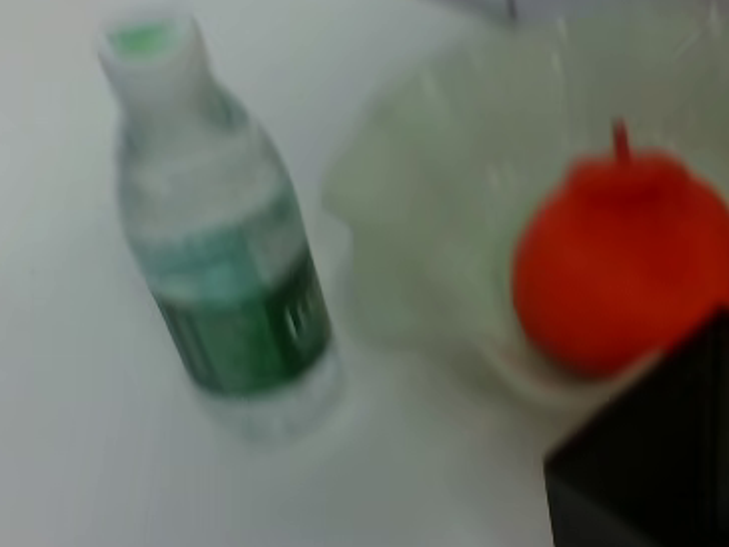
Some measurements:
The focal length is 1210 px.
The orange near (630, 260) is how far from the surface at (468, 448) in meters? Return JSON.
Answer:
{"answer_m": 0.090}
Of the surface at (516, 456) and the surface at (152, 72), which one is farther from the camera? Return JSON.
Answer:
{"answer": "surface at (516, 456)"}
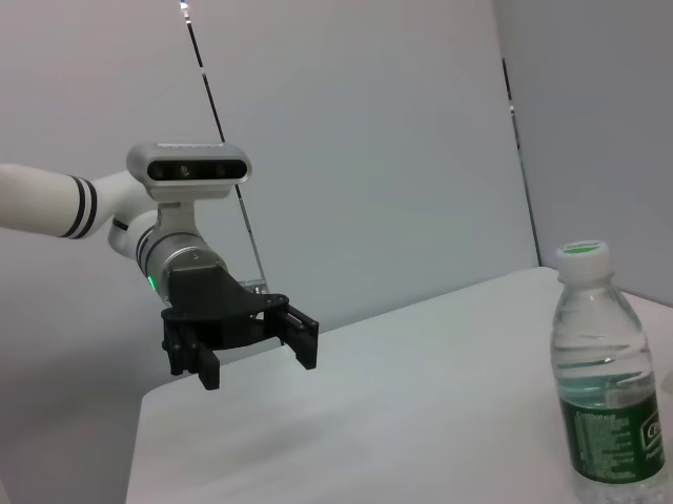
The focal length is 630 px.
The bottle near (605, 399) is how far from the surface at (162, 230) in meters? Return JSON.
Answer:
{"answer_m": 0.348}
Of the bottle near (605, 399) and the surface at (230, 239), which one is farther from the camera? Return JSON.
Answer:
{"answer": "surface at (230, 239)"}
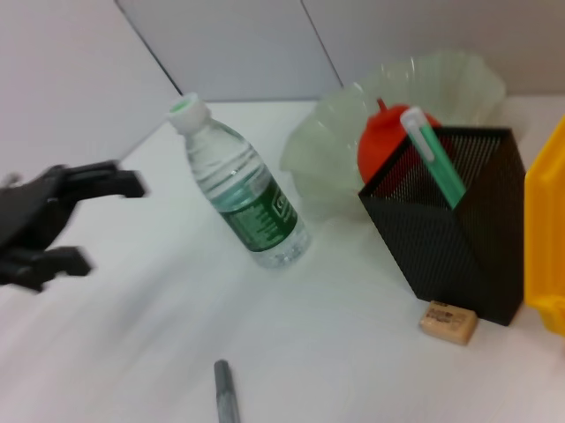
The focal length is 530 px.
The bottle near (249, 201) is how far from the surface at (332, 120) in meters? Return JSON.
Answer:
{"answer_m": 0.178}
Of the surface at (320, 355) and the surface at (304, 189), which one is farther from the camera? Return JSON.
Answer:
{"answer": "surface at (304, 189)"}
